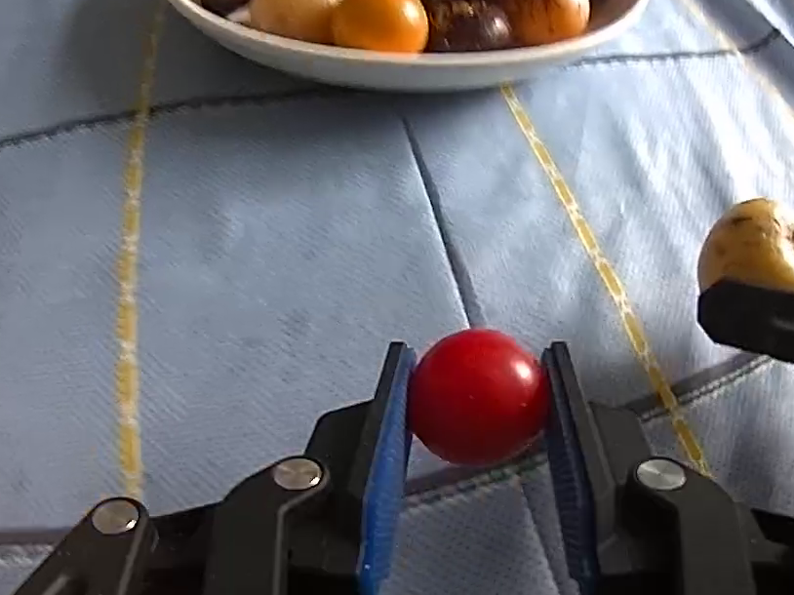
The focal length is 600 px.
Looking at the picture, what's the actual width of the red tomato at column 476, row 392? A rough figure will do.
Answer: 3 centimetres
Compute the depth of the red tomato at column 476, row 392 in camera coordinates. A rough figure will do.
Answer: 11 centimetres
